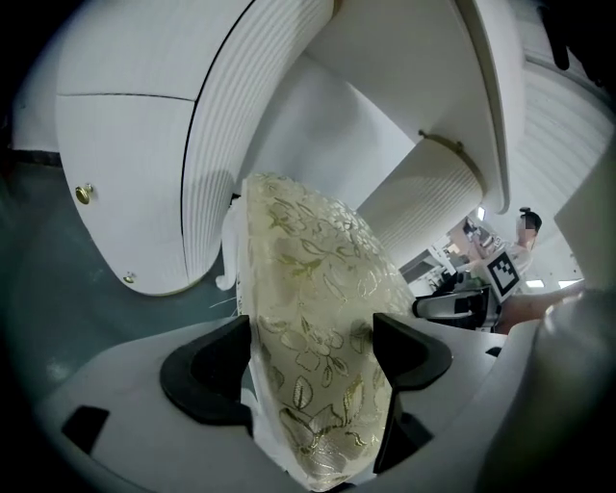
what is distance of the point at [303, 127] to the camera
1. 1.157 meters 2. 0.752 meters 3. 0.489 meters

3. 0.489 meters

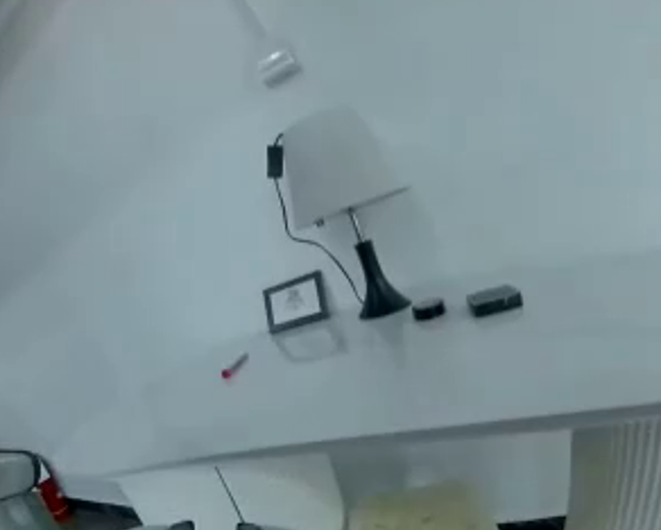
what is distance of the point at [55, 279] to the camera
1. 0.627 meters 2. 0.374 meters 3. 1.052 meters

3. 1.052 meters

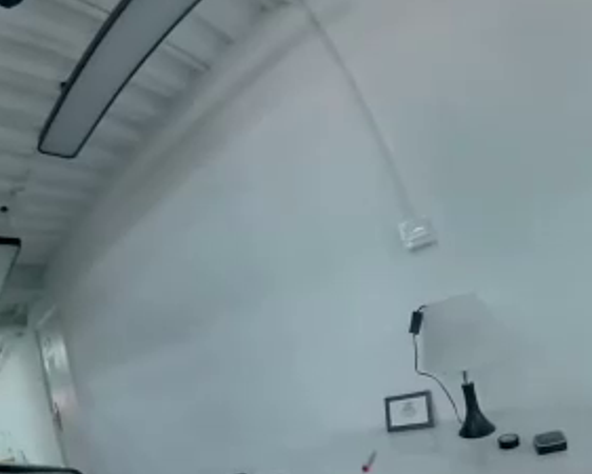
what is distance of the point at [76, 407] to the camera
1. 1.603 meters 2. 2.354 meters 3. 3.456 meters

2. 2.354 meters

